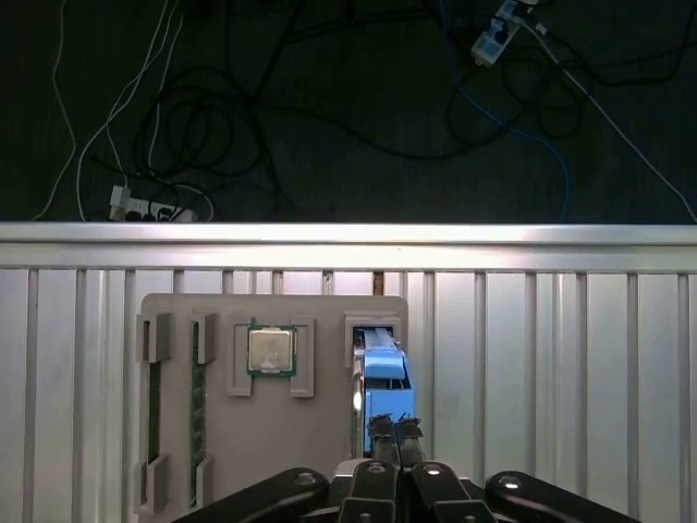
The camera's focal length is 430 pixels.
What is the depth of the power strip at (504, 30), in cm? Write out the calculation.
Physical span ≈ 7.2 cm
Edge pixels: (491, 21), (513, 36)
Span in the image = sqrt((513 - 491)^2 + (36 - 21)^2) = 27 px
Distance = focal length * physical span / span in the image = 430 * 7.2 / 27 = 114.7 cm
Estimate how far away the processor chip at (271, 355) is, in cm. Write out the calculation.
Physical span ≈ 3.5 cm
Edge pixels: (271, 327), (271, 374)
Span in the image = 374 - 327 = 47 px
Distance = focal length * physical span / span in the image = 430 * 3.5 / 47 = 32.0 cm
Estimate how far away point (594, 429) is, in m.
0.331
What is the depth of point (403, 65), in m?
1.151
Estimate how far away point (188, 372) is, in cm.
30.5
